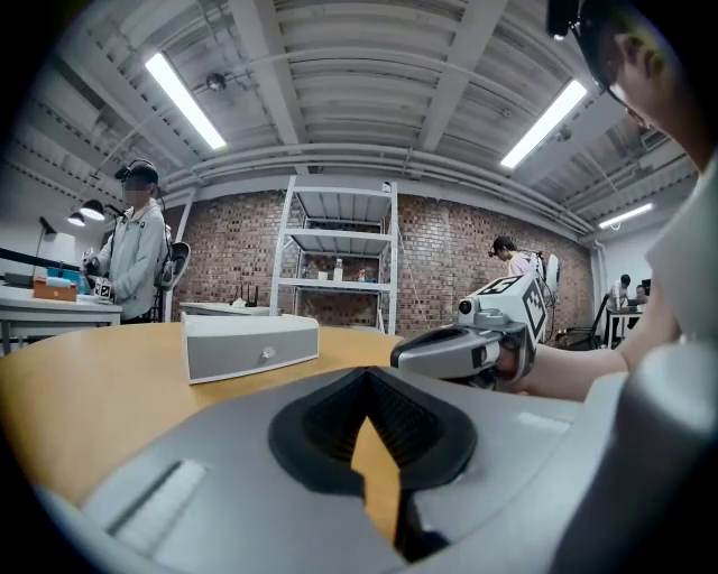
Distance of point (473,220) from camera < 1 m?

nope

How far into the scene is point (420,314), counting from the camera?

1.93 m

Nearer to camera: point (336,202), or point (403,194)?

point (336,202)

Between point (403,194) and point (499,185), what's the distance?

1.45 m

What's the distance to point (503,193) from the camera position?

1.92 m

